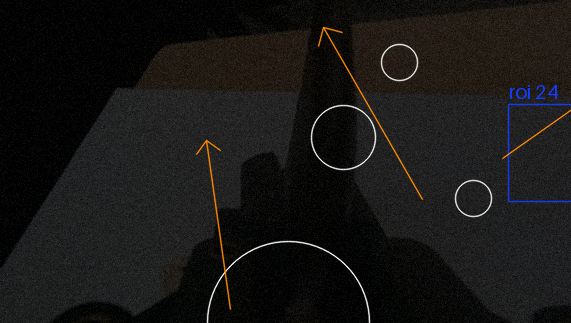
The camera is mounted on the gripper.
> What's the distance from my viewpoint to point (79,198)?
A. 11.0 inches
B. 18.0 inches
B. 18.0 inches
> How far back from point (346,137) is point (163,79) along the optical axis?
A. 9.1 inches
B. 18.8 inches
B. 18.8 inches
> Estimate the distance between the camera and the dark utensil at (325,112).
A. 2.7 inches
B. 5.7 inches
A. 2.7 inches
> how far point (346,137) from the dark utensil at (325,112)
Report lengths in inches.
0.2 inches
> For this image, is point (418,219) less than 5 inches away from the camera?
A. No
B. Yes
A. No
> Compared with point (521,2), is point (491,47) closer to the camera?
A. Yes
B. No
A. Yes
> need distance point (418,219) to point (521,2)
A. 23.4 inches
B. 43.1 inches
B. 43.1 inches
